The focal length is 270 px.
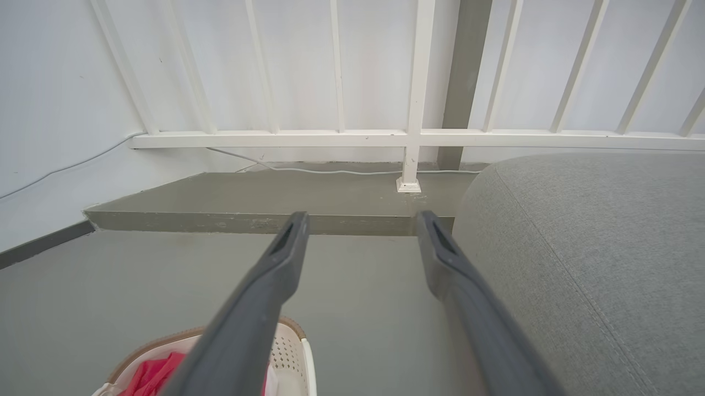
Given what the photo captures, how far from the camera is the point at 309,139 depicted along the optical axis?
2.526 feet

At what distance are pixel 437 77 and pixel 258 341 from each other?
3.263ft

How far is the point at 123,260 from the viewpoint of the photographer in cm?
74.5

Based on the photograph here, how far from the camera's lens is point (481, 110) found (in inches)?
34.99

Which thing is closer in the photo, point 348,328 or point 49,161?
point 348,328

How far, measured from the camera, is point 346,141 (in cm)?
76.1

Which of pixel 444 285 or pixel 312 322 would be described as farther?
pixel 312 322

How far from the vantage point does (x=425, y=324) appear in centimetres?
55.6

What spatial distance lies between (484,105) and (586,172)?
57.8 cm

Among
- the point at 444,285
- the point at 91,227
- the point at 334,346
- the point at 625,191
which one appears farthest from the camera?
the point at 91,227

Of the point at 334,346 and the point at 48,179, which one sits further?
the point at 48,179

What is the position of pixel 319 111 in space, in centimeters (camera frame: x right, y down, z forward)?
(-11.4, -31.0, 97.5)

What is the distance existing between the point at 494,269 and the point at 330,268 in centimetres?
41.8

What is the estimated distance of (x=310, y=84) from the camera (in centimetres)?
92.4

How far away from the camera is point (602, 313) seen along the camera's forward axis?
0.757ft

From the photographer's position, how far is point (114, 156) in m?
0.806

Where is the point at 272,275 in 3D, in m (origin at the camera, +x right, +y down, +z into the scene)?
(-0.023, 0.022, 0.077)

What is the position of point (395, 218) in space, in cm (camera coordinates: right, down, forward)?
(12.1, 5.8, 74.8)

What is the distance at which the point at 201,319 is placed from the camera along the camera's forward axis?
58.6 centimetres

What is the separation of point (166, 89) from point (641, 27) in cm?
133.5

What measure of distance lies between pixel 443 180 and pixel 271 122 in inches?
22.40

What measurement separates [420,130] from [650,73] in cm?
57.9

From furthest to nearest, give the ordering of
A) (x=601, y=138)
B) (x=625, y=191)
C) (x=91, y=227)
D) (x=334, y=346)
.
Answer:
(x=91, y=227)
(x=601, y=138)
(x=334, y=346)
(x=625, y=191)
